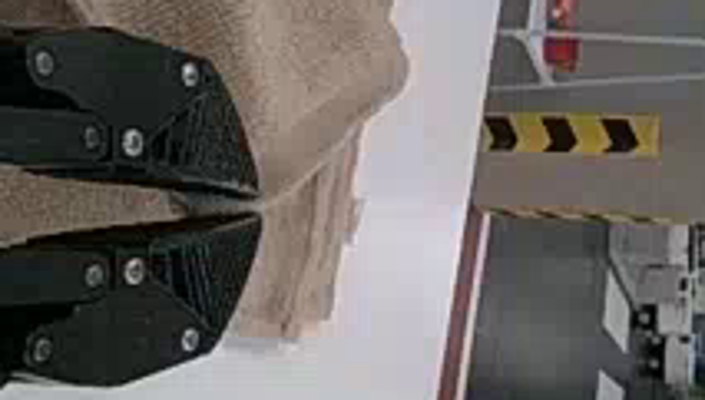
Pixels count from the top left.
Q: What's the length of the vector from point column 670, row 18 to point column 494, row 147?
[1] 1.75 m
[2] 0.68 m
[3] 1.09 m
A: 2
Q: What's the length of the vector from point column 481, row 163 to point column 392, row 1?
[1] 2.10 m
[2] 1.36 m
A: 1
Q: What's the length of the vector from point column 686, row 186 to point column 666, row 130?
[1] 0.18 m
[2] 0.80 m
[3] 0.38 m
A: 3
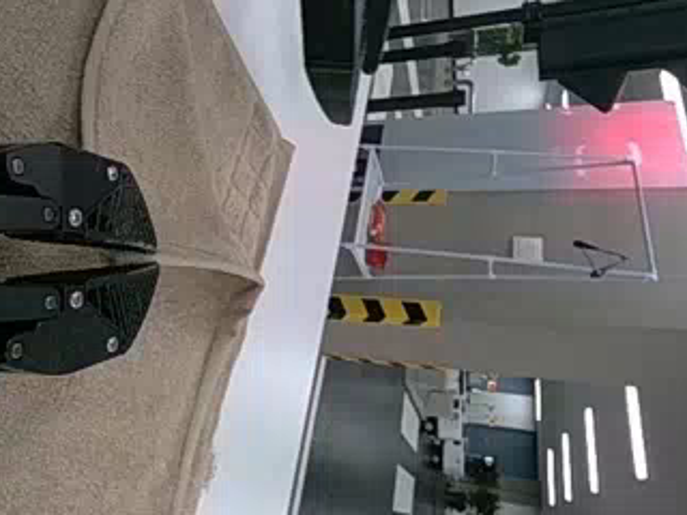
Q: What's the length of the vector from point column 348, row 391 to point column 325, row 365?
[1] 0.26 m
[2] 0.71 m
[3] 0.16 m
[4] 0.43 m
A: 2
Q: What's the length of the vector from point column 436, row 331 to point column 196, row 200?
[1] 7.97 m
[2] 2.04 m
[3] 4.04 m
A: 2
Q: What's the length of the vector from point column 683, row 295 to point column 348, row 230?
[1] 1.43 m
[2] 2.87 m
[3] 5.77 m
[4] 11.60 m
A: 1
